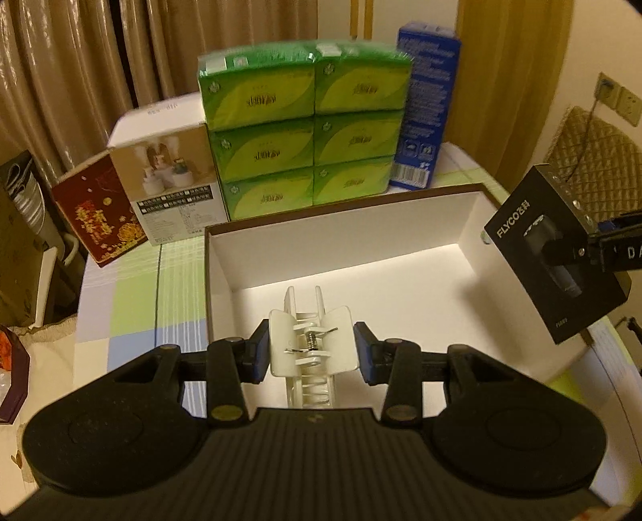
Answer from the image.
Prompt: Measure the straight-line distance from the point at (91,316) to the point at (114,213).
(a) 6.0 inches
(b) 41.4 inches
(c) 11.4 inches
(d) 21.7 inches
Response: a

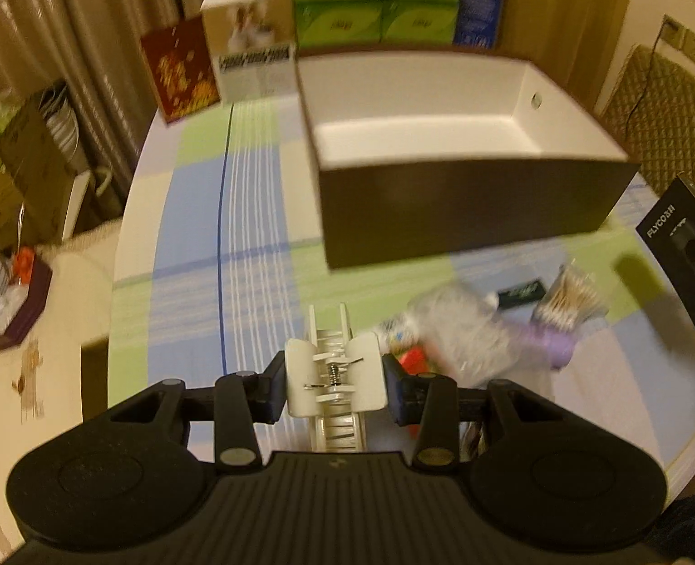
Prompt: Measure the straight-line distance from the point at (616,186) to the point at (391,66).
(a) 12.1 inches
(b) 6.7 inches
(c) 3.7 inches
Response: a

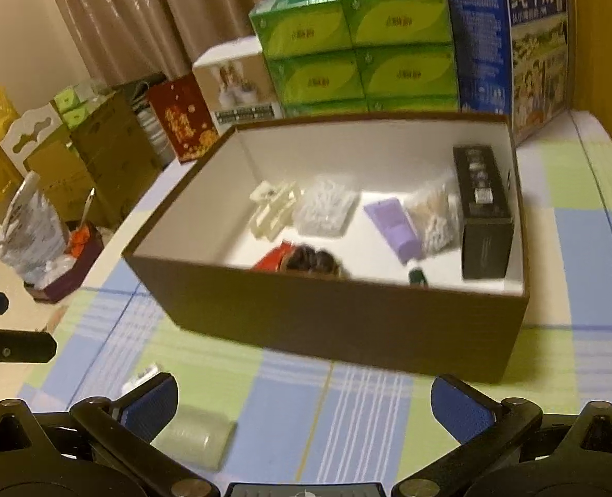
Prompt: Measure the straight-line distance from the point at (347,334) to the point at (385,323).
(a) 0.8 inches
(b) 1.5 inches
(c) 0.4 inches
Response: b

